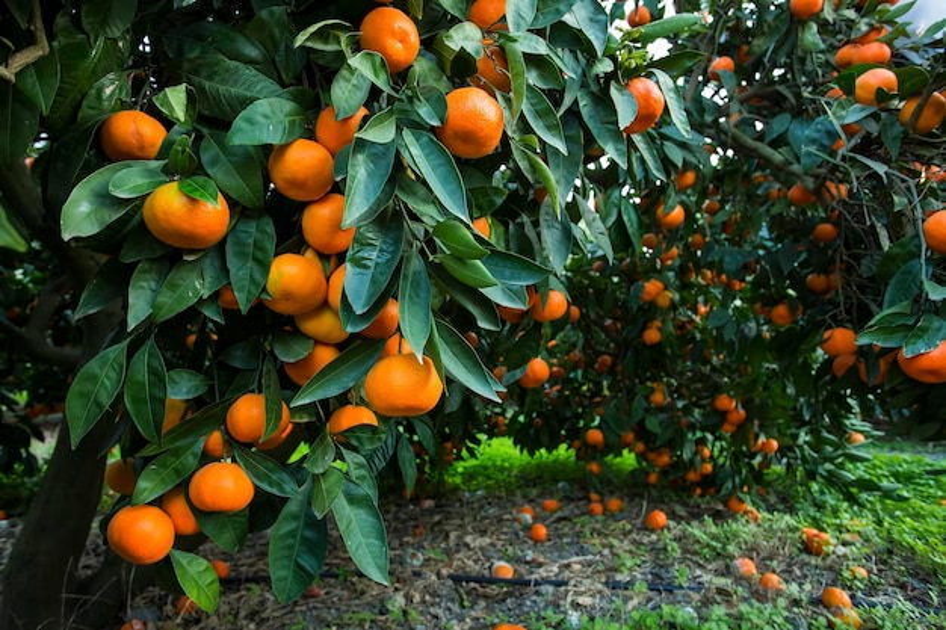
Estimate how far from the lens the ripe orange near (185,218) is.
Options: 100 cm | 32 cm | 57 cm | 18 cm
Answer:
57 cm
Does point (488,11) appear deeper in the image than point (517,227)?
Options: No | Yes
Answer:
No
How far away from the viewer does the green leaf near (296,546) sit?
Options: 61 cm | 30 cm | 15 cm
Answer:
61 cm
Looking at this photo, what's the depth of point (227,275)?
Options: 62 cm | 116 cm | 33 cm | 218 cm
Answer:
62 cm
